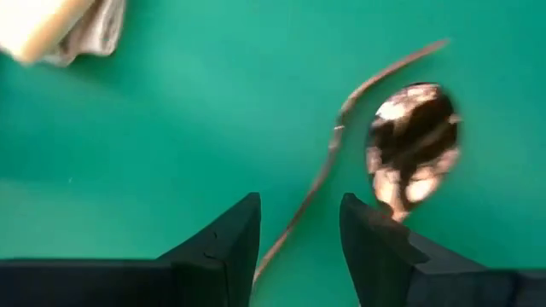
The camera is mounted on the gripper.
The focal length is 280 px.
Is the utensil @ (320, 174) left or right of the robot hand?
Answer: right
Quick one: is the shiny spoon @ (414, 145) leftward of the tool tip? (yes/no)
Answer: no
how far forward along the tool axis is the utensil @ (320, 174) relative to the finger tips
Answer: around 3.2 centimetres
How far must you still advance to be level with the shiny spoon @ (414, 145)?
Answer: around 1.4 centimetres
